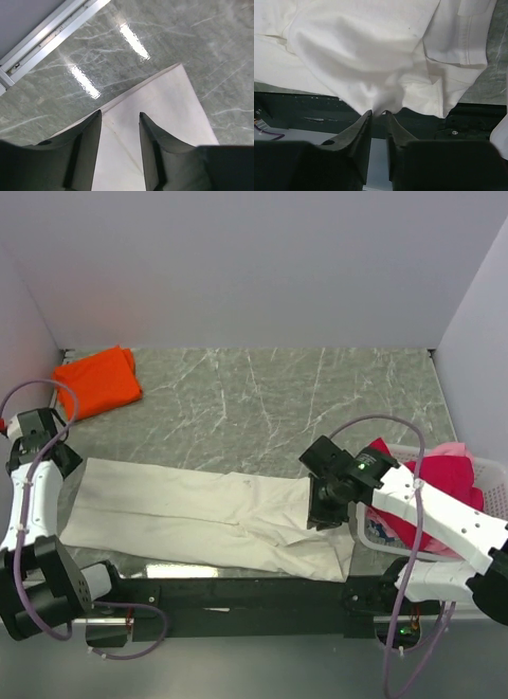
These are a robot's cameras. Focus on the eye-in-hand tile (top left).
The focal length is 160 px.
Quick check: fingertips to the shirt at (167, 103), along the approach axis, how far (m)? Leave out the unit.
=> 0.064
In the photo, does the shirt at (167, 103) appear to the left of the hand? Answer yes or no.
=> No
